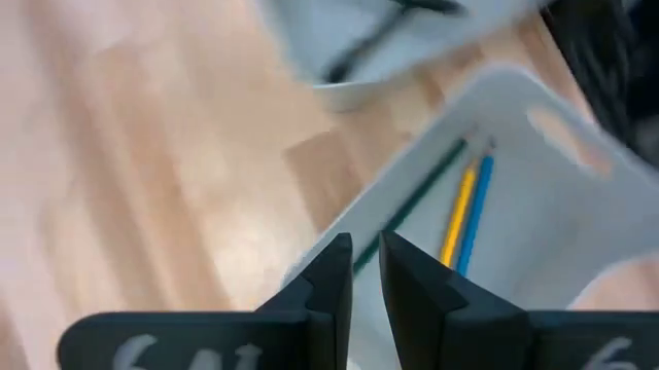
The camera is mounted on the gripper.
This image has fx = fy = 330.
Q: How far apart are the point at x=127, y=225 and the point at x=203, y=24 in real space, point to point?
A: 17.7 centimetres
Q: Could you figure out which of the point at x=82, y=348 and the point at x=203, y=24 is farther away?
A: the point at x=203, y=24
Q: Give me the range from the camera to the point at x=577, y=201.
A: 24.8 centimetres
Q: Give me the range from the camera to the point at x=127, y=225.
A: 27.0 centimetres
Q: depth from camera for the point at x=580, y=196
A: 24.8 centimetres
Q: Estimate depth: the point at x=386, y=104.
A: 26.2 centimetres
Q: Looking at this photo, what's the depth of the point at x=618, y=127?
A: 24.9 centimetres
